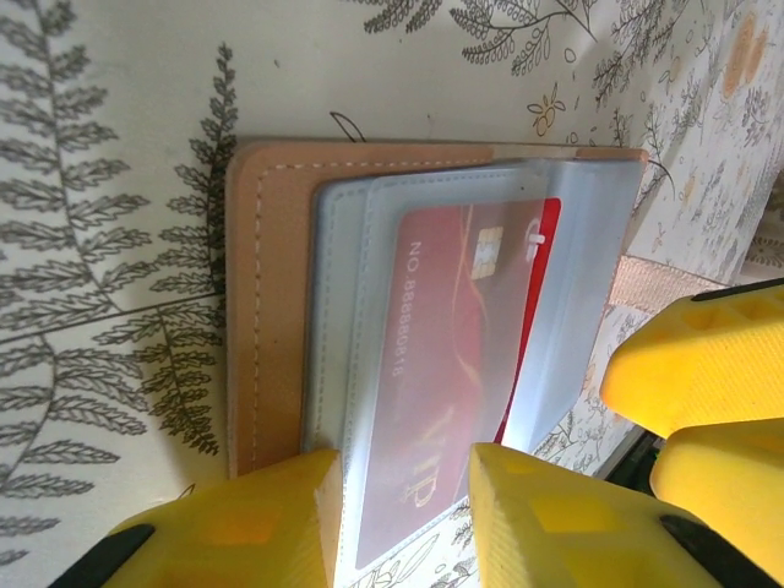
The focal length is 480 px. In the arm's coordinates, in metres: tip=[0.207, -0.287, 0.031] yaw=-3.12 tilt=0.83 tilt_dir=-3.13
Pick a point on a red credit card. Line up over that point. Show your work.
Red credit card: pixel (463, 257)
Spot straight below the gripper: (375, 449)
Gap right in the image ≈ 0.024 m
Gap up in the image ≈ 0.035 m
Image right, in the arm's axes = (cos(yaw), sin(yaw)) = (cos(-3.12), sin(-3.12)) = (-1.000, -0.022)
Image up, in the arm's axes = (-sin(yaw), cos(yaw)) = (0.022, -1.000)
Move = gap right * image right + gap up * image up = 0.024 * (-1.000, -0.022) + 0.035 * (0.022, -1.000) = (-0.023, -0.036) m
Target = tip + move = (0.207, -0.287) + (-0.023, -0.036) = (0.184, -0.323) m
Distance to move = sqrt((-0.023)^2 + (-0.036)^2) = 0.043 m
Lined up before the move (within 0.02 m)? 0.043 >= 0.02, so no
